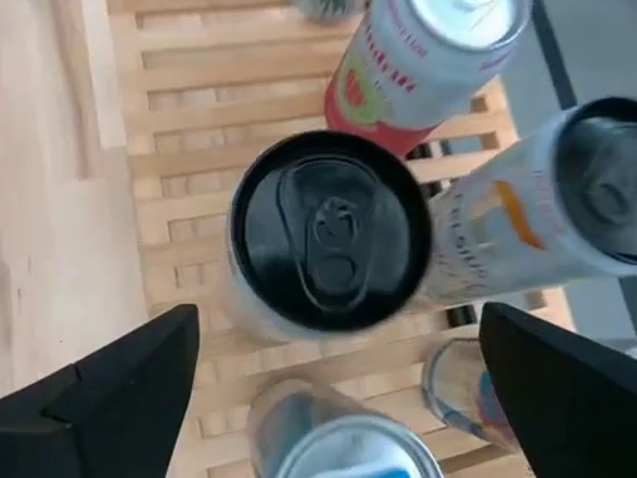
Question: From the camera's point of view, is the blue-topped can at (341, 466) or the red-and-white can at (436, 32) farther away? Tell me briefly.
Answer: The red-and-white can is the farther one.

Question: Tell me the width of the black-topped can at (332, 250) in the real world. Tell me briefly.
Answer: 0.05 m wide.

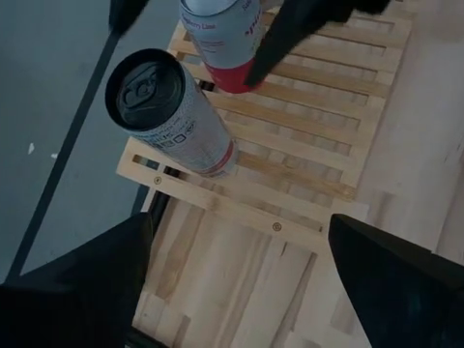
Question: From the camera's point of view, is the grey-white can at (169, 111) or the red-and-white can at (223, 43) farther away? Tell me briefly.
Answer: The red-and-white can is the farther one.

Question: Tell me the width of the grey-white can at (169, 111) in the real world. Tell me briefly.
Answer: 0.05 m wide.

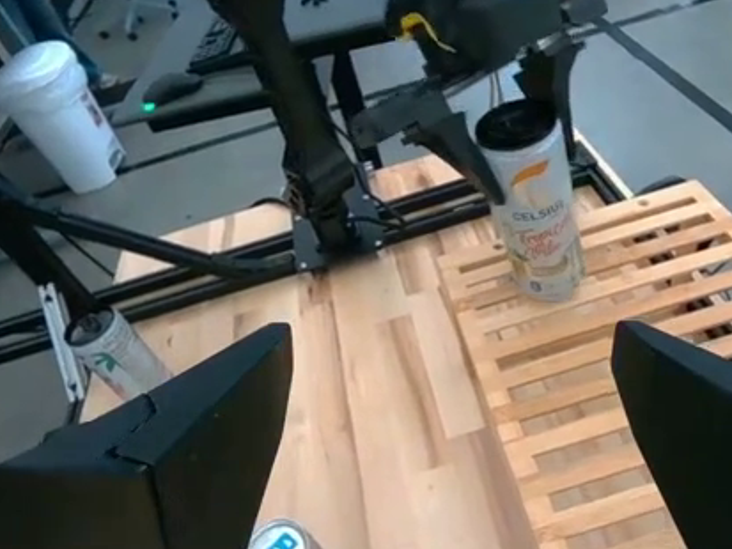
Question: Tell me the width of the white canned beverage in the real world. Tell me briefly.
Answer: 0.06 m wide.

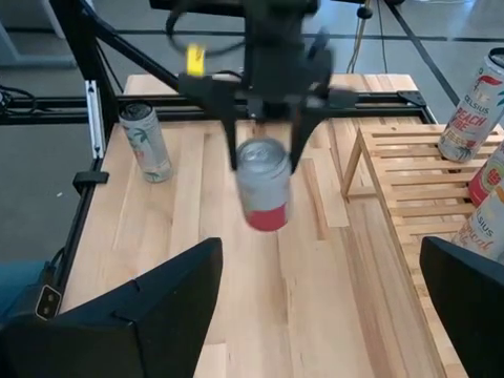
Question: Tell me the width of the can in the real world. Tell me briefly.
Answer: 0.06 m wide.

